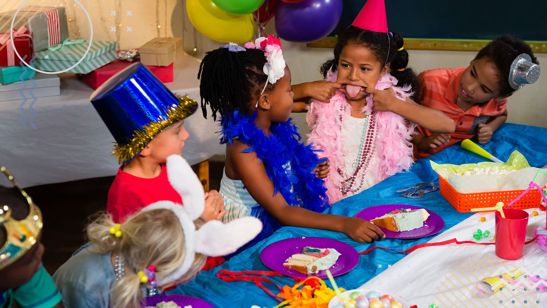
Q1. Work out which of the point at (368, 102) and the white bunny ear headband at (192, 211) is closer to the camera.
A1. The white bunny ear headband at (192, 211)

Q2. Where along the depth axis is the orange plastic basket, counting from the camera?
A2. 2.27m

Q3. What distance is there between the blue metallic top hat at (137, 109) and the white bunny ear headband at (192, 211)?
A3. 0.41m

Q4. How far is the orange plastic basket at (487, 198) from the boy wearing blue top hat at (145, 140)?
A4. 1.06m

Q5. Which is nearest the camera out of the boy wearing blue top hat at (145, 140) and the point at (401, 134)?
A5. The boy wearing blue top hat at (145, 140)

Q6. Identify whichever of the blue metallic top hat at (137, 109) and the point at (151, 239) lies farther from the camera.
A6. The blue metallic top hat at (137, 109)

